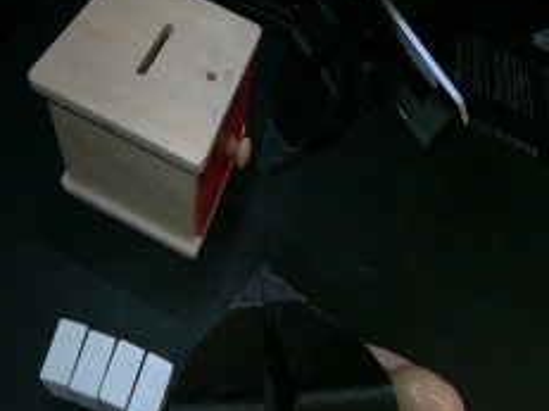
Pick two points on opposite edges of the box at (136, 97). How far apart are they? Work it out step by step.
True size ≈ 14.9 cm
Edge pixels: (47, 53), (217, 138)
Apparent size = √((217 − 47)² + (138 − 53)²) = 190 px
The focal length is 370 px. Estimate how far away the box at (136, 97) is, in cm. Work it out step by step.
Depth = focal length × true size / apparent size = 370 × 14.9 / 190 = 29.0 cm
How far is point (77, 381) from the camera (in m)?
0.269
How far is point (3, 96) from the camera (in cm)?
41.5
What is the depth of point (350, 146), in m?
0.475
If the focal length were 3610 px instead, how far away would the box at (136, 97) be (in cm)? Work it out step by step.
Depth = focal length × true size / apparent size = 3610 × 14.9 / 190 = 283.1 cm
